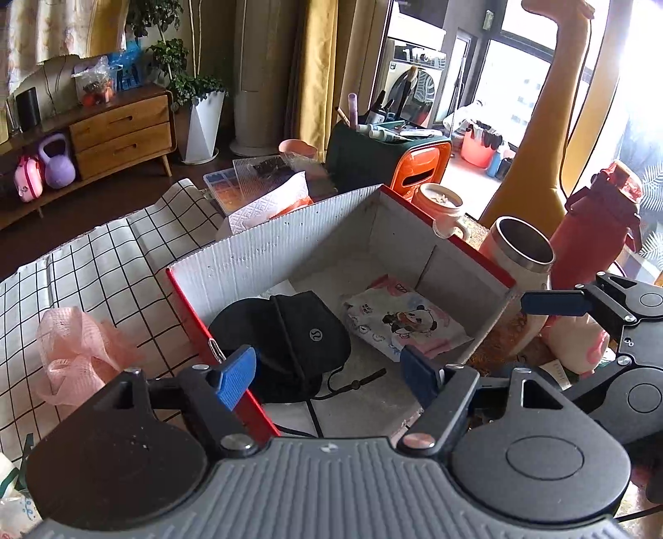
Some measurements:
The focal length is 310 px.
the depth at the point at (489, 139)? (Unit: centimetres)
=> 200.3 cm
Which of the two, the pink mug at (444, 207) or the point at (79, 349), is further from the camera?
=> The pink mug at (444, 207)
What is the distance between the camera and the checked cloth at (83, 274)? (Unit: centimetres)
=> 33.6 cm
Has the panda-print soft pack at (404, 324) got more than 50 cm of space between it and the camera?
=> No
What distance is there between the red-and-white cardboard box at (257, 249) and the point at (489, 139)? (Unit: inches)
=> 94.2 in
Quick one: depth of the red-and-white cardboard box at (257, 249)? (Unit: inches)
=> 11.7 in
